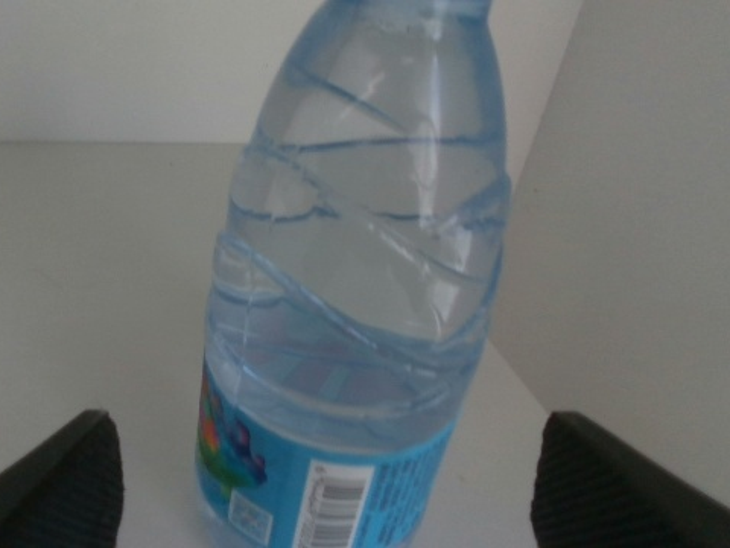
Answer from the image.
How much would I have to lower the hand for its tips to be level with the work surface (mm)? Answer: Roughly 81 mm
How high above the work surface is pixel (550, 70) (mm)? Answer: Roughly 59 mm
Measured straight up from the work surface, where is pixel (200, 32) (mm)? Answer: Roughly 65 mm
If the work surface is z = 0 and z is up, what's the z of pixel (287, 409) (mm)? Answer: Roughly 70 mm
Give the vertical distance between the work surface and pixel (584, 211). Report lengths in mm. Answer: Roughly 0 mm
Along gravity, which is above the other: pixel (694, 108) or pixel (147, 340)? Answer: Pixel (694, 108)
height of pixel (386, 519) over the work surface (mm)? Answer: Roughly 42 mm
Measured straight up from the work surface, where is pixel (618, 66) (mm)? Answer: Roughly 79 mm
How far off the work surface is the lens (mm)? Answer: Roughly 172 mm
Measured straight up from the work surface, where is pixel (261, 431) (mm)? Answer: Roughly 64 mm
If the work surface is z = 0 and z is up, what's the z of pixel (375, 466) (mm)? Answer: Roughly 62 mm
